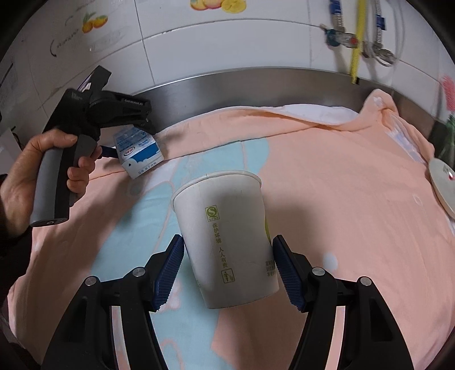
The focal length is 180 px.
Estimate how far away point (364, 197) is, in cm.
18.7
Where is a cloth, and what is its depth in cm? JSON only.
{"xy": [351, 201], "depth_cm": 18.7}
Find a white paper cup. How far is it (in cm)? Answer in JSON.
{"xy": [218, 208], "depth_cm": 9.7}
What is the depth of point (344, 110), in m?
0.29
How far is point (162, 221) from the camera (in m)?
0.21
